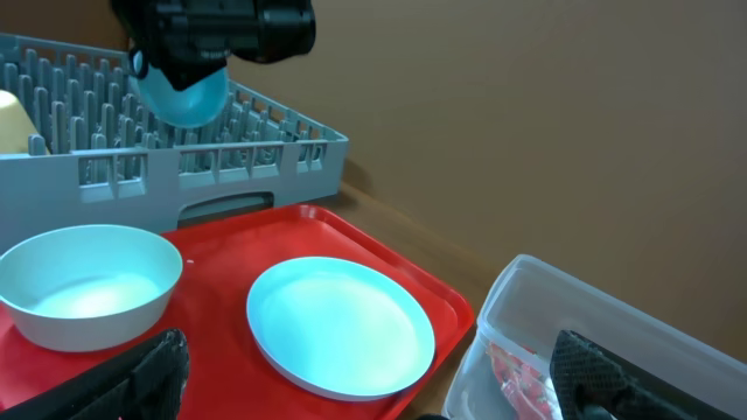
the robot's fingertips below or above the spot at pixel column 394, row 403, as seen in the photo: Above
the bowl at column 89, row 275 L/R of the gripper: Left
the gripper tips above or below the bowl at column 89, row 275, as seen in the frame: Below
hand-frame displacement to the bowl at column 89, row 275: 9.8 inches to the left, 4.8 inches down, 8.0 inches forward
